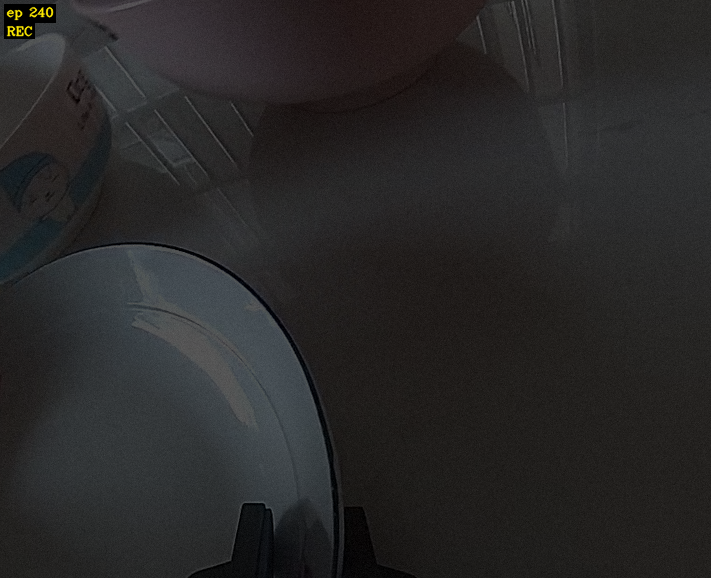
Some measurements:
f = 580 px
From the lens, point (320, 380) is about 14.7 cm away.
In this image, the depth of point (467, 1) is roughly 14.9 cm.
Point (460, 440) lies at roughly 12.8 cm from the camera.
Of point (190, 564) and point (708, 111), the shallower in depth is point (190, 564).
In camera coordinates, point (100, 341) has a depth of 16.7 cm.
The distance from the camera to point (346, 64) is 15.0 cm.
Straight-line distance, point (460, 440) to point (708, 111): 13.6 cm.
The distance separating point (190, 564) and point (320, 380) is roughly 5.8 cm.
